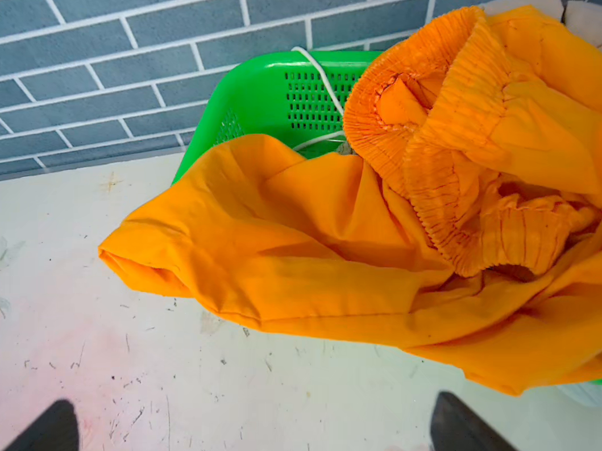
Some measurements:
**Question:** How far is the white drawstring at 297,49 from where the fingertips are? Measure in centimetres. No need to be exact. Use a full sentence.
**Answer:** The Euclidean distance from the gripper fingertips to the white drawstring at 297,49 is 38 cm.

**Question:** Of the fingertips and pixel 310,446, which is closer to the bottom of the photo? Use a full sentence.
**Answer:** Pixel 310,446 is nearer the bottom of the photo than the fingertips.

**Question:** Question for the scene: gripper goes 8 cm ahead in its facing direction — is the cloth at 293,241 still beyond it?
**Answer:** yes

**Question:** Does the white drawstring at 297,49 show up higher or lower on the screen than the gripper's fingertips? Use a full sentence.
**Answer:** The white drawstring at 297,49 is higher in the picture.

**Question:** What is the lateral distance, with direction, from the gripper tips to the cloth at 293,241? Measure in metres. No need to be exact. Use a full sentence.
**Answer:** Lining my fingers up with the cloth at 293,241 takes a sideways move of 0.04 m to the right.

